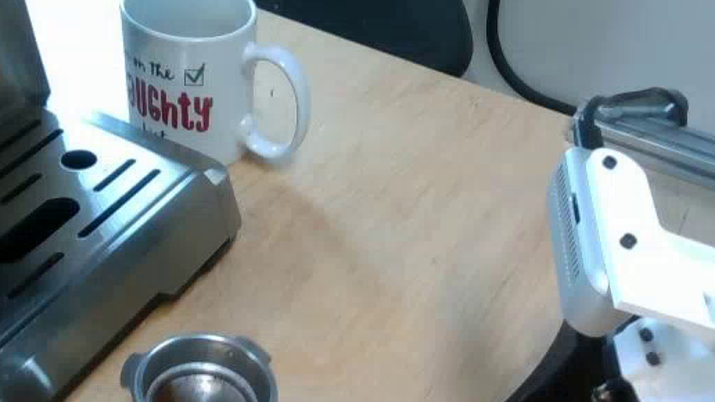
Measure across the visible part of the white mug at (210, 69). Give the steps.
True span ≈ 10.5 cm
Opposite edges: (126, 76), (297, 62)
Apparent span = √((297 − 126)² + (76 − 62)²) = 172 px
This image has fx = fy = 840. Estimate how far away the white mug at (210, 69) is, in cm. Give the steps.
Depth = focal length × true span ÷ apparent span = 840 × 10.5 ÷ 172 = 51.3 cm
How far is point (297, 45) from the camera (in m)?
0.679
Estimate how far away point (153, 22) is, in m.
0.529
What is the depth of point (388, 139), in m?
0.600
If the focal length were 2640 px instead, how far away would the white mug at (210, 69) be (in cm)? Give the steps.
Depth = focal length × true span ÷ apparent span = 2640 × 10.5 ÷ 172 = 161.2 cm
